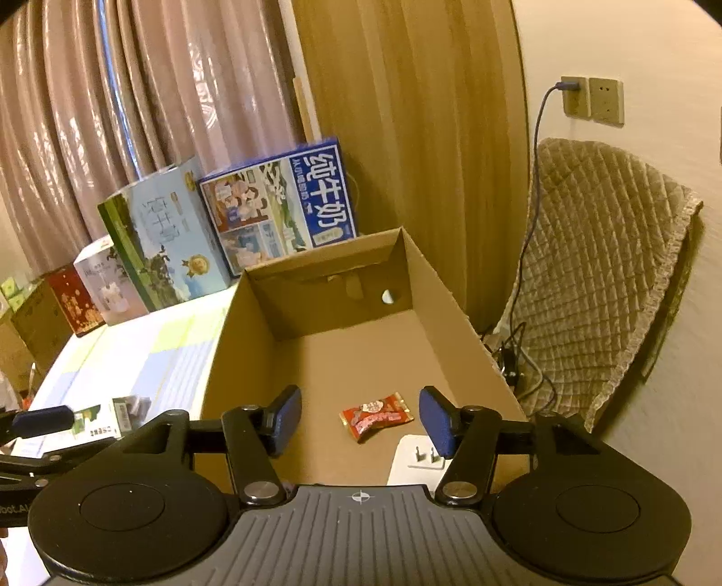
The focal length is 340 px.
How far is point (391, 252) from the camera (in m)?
0.431
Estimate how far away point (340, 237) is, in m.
0.661
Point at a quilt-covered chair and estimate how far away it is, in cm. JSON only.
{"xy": [600, 280], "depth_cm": 51.2}
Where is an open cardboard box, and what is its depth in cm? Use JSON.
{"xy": [226, 334], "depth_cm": 31.8}
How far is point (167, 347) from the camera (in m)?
0.543
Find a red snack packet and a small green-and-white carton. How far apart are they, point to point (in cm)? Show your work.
Red snack packet: pixel (377, 417), depth ≈ 33.9 cm
Small green-and-white carton: pixel (102, 422), depth ≈ 36.0 cm
Difference across the image ≈ 38.7 cm
Depth difference = 36.0 − 33.9 = 2.1 cm
Total distance = √(difference across the image² + depth difference²) = √(38.7² + 2.1²) = 38.8 cm
